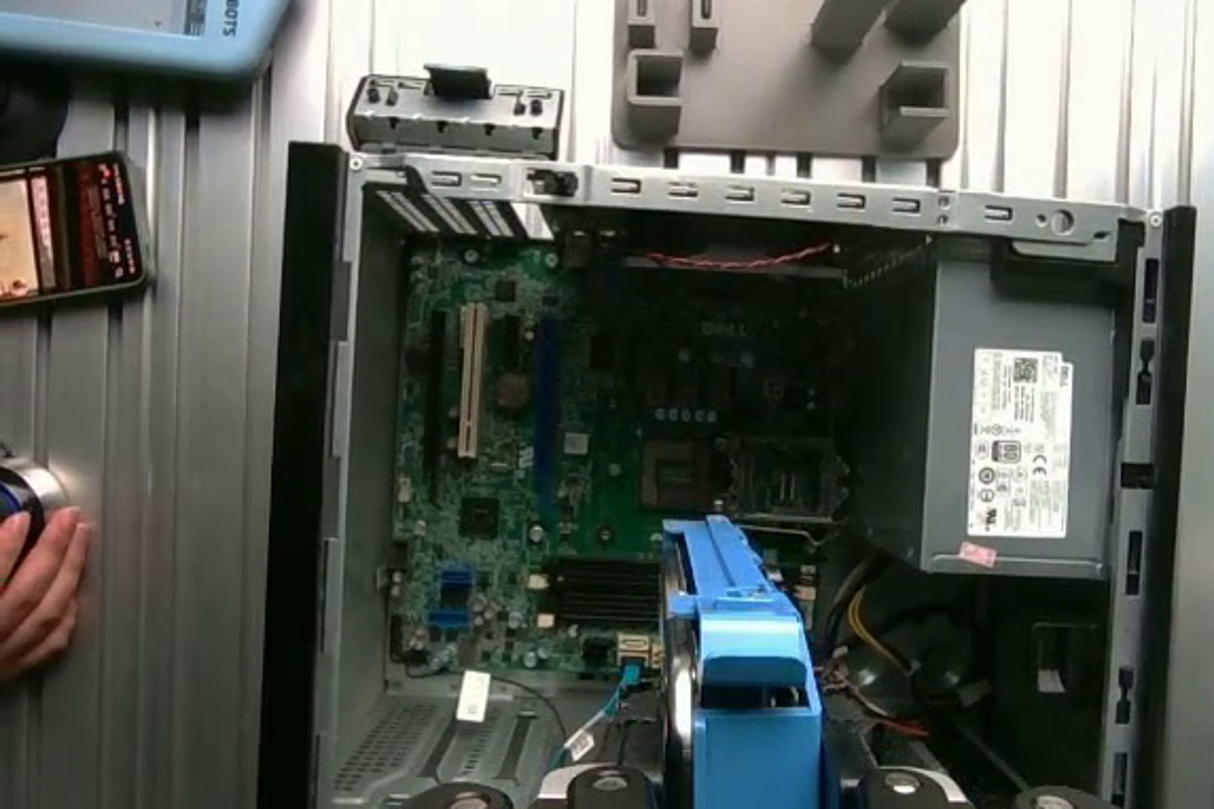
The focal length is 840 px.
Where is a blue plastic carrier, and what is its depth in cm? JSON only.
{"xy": [744, 733], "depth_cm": 13.4}
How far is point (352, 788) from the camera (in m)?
0.36
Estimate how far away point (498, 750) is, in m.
0.41
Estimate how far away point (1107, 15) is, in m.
0.51
